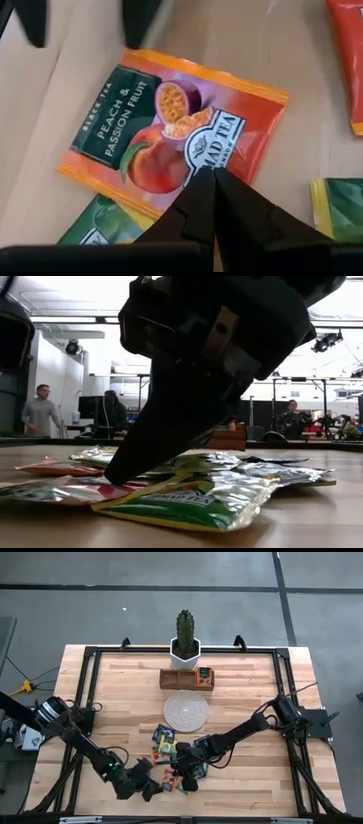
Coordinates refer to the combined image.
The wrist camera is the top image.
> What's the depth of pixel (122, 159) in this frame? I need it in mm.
110 mm
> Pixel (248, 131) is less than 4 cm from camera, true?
no
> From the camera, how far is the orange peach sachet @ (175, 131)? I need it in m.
0.112 m
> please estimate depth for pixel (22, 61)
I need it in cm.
14.6 cm
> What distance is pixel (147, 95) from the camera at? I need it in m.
0.119 m
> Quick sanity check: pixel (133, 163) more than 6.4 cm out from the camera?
yes
